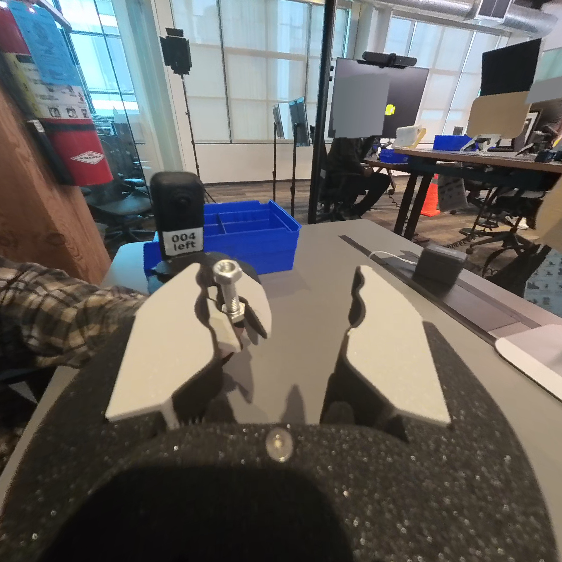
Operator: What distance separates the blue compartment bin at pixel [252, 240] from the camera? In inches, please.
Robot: Roughly 17 inches from the viewpoint.
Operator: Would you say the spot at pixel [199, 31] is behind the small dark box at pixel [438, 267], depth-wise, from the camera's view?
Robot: Yes
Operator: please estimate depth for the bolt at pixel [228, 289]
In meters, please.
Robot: Its depth is about 0.15 meters.
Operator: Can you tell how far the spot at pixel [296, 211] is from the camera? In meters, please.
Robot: Somewhere near 3.45 meters.
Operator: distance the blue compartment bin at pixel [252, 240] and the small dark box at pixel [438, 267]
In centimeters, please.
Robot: Best guess: 38 centimeters.
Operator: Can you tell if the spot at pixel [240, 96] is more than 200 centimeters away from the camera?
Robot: Yes
